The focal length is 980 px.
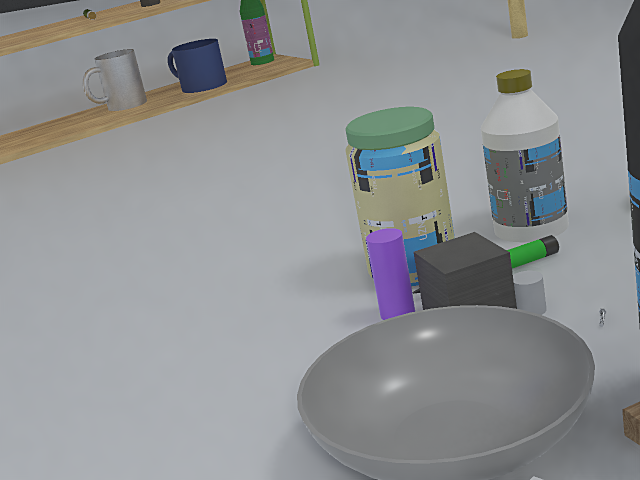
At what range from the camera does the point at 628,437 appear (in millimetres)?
588

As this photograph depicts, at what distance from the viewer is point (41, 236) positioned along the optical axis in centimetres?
116.0

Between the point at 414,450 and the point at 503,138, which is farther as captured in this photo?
the point at 503,138

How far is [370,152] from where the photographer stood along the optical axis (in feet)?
2.625

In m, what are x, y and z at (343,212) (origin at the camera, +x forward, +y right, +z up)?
(1.042, 0.025, 0.029)

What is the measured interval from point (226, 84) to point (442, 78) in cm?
41.5

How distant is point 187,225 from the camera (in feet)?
3.602

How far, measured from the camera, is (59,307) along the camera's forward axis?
3.106 ft

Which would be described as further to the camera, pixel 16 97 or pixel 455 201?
pixel 16 97

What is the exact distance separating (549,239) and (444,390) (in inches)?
9.04

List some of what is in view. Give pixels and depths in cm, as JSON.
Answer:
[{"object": "bottle", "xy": [524, 162], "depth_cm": 85.2}, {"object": "cylinder", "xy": [530, 291], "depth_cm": 74.2}]

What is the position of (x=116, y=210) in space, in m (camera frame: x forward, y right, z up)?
(1.199, -0.250, 0.036)

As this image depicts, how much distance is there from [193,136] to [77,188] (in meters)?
0.217

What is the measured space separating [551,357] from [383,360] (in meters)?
0.115

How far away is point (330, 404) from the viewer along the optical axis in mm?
641

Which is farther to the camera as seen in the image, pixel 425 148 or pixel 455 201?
pixel 455 201

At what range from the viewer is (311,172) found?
1.192 m

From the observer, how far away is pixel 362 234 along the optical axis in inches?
33.41
